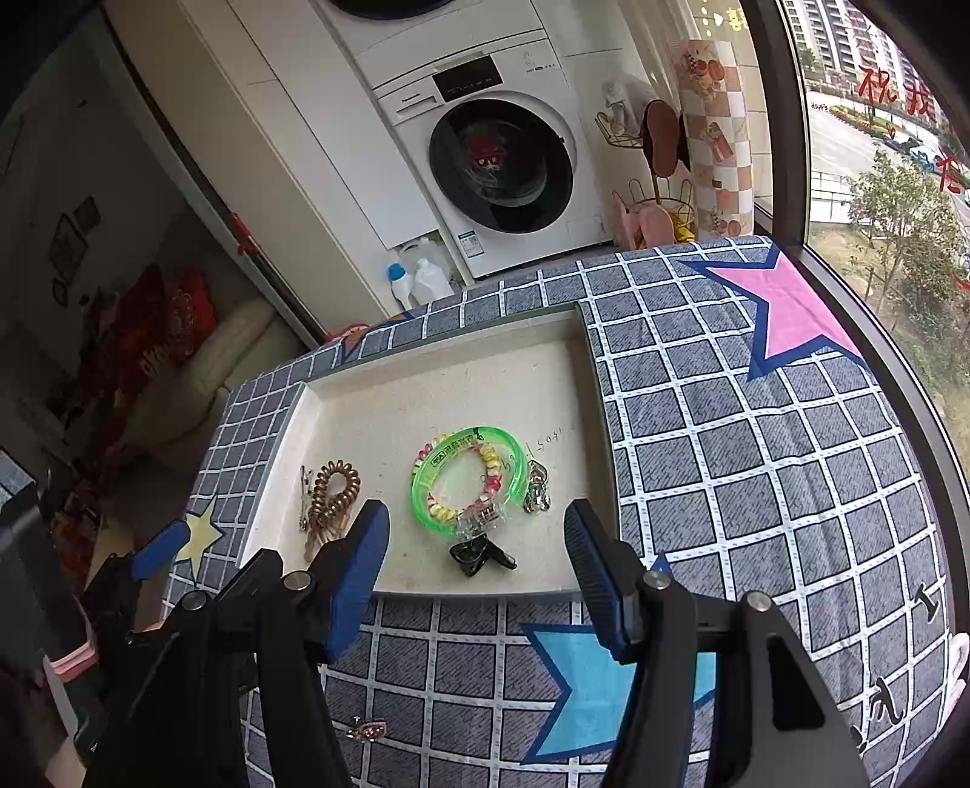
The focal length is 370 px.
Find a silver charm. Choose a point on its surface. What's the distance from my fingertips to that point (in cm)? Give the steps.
Where the fingertips would meet: at (478, 516), depth ≈ 12.9 cm
Silver charm: at (537, 499), depth ≈ 21.9 cm
Ahead = object depth - fingertip depth = 21.9 - 12.9 = 9.0 cm
Right of the fingertips ≈ 3.7 cm
Down from the fingertips ≈ 1.5 cm
Straight-line distance = sqrt(ahead^2 + right^2 + down^2) = sqrt(9.0^2 + 3.7^2 + 1.5^2) = 9.8 cm
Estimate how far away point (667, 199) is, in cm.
105.9
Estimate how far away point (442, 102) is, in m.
0.871
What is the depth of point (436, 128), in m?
0.920
